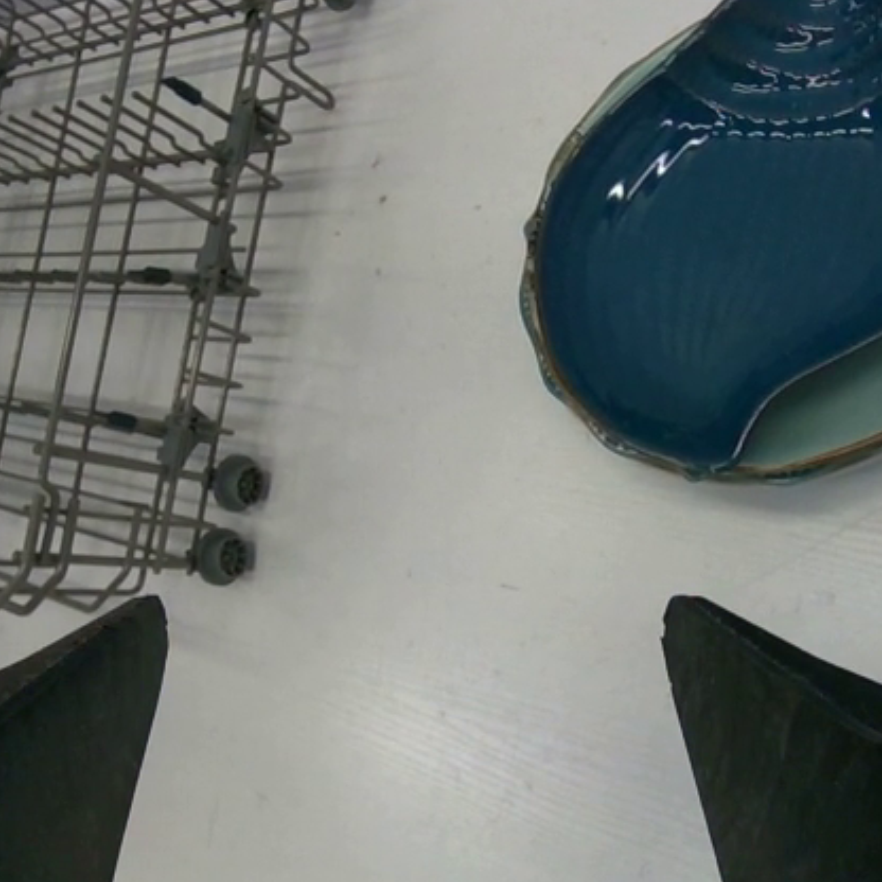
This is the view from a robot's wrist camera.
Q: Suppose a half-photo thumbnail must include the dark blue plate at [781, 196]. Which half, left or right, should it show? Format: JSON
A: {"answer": "right"}
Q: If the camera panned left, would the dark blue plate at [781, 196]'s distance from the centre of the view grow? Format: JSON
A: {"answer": "yes"}
